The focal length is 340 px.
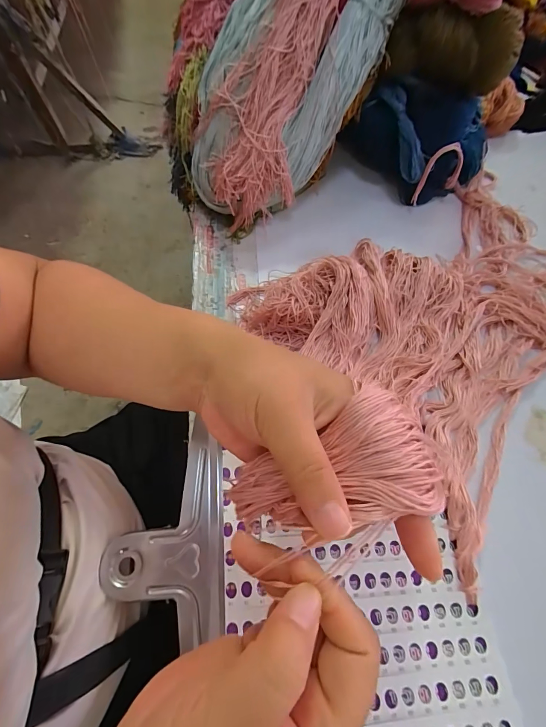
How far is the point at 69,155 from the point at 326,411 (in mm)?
1710

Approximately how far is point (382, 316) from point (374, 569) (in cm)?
25.0

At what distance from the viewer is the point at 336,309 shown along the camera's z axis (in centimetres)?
37.0

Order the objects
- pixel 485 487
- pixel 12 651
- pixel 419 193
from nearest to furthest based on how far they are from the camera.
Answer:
pixel 12 651 → pixel 485 487 → pixel 419 193

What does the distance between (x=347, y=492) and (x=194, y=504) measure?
0.22m

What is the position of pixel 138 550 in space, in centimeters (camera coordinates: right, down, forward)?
(-12.2, 16.9, 30.6)

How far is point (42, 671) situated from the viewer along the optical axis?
0.820 feet

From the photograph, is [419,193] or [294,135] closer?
[294,135]

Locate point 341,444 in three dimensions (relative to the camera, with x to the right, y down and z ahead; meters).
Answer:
(0.032, 0.039, 0.160)

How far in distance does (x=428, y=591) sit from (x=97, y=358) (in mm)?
337

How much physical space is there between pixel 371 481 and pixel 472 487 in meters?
0.24

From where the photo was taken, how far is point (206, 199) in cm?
44.1

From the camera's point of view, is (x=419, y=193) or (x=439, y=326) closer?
(x=439, y=326)

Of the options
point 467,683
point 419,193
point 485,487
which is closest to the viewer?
point 467,683

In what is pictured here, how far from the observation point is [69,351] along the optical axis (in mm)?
264

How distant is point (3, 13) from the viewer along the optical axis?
3.316 ft

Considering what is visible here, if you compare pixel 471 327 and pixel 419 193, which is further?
pixel 419 193

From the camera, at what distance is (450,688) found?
26.8 cm

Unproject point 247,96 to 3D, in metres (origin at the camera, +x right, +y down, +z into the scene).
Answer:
(-0.028, -0.295, 0.372)

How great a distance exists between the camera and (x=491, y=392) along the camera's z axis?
14.13 inches

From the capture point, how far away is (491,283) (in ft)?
1.36

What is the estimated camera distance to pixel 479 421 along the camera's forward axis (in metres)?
0.35

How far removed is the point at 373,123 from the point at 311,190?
11.3 centimetres
